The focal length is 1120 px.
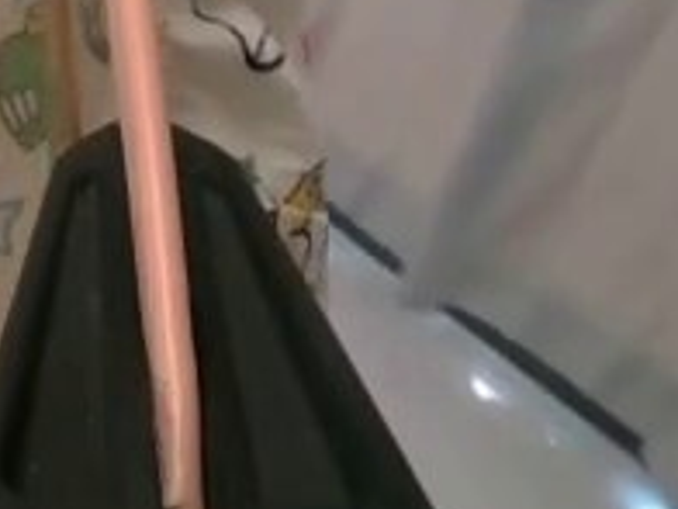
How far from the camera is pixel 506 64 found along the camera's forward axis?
1453 millimetres

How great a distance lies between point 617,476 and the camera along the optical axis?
155.9 centimetres

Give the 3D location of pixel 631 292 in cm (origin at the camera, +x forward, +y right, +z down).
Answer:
(154.6, 34.9, 4.5)

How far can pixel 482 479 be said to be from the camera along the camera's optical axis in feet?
4.86

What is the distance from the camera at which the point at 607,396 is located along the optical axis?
1587 mm

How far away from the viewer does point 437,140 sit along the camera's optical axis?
161.1 centimetres

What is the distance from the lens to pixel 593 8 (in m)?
1.40

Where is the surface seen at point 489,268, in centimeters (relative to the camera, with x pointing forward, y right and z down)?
(161.2, 18.9, 1.7)

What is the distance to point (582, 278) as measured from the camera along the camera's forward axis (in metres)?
1.57

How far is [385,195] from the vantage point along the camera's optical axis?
1686 millimetres

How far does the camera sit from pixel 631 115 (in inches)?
57.16

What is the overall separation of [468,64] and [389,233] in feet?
0.92

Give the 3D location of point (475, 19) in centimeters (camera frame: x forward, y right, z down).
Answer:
(150.1, 16.4, -29.9)
